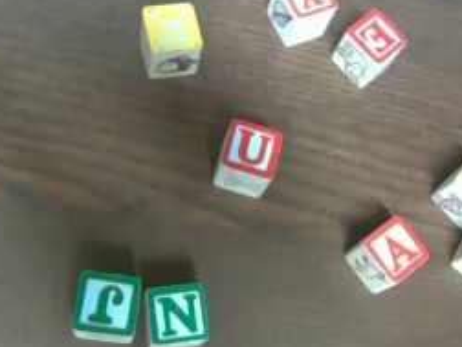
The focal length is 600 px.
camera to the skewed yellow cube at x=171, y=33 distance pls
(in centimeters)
About 34.1 centimetres from the camera.

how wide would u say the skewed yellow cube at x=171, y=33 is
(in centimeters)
3.4 centimetres or so.

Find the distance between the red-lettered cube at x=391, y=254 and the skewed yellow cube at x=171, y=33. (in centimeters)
Straight line: 17.7 centimetres.

